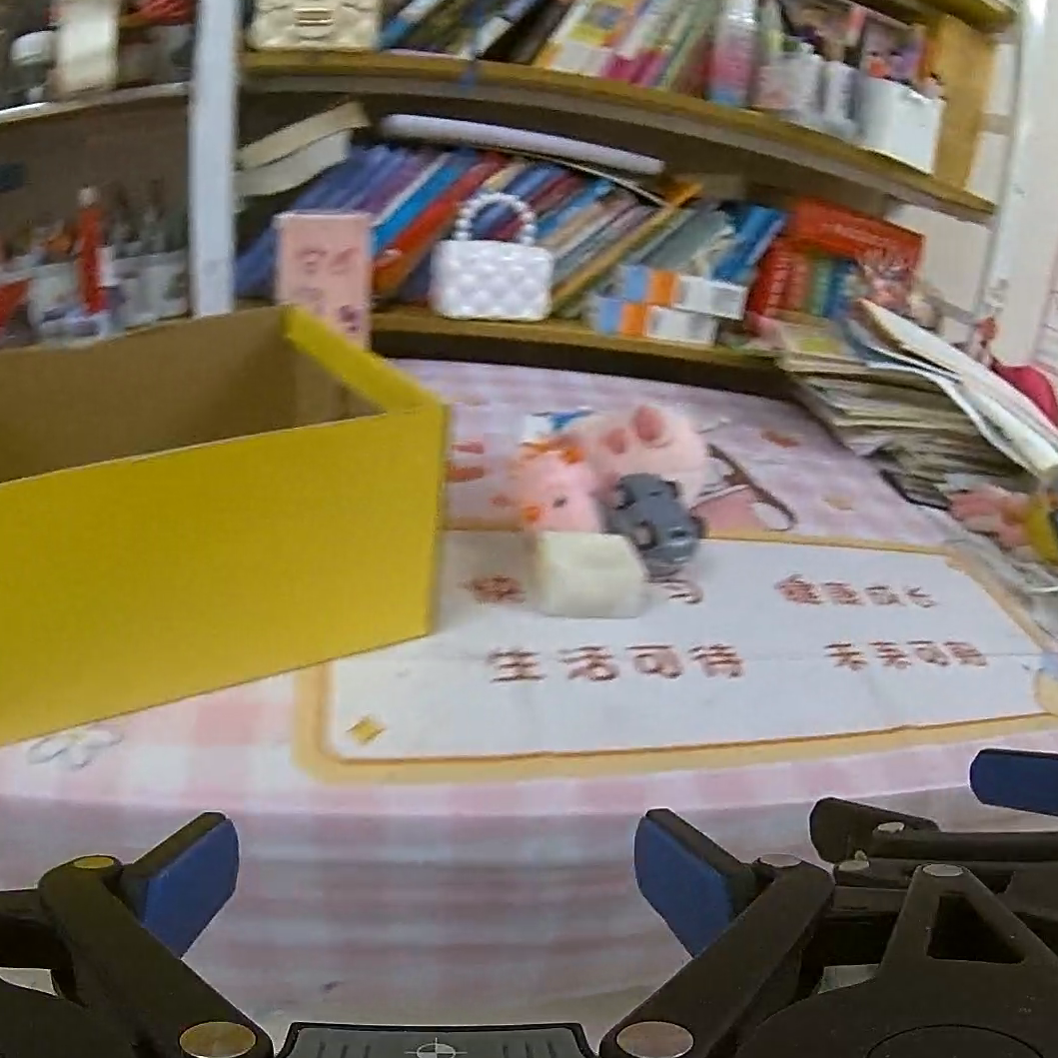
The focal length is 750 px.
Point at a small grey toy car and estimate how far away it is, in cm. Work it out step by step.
Location: (654, 519)
Edge pixels: (618, 480), (690, 561)
Size in the image = √((690 − 618)² + (561 − 480)²) = 108 px
True size ≈ 6.2 cm
Depth = focal length × true size / size in the image = 750 × 6.2 / 108 = 43.1 cm
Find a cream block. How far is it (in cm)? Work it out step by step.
Location: (587, 573)
Edge pixels: (531, 573), (646, 577)
Size in the image = √((646 − 531)² + (577 − 573)²) = 115 px
True size ≈ 6.1 cm
Depth = focal length × true size / size in the image = 750 × 6.1 / 115 = 39.8 cm
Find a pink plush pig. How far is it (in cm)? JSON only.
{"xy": [549, 489], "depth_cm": 41.6}
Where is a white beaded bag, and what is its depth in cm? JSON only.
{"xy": [490, 269], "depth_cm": 71.4}
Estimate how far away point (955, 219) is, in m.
0.724
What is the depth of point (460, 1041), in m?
0.061
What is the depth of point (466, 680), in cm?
34.3
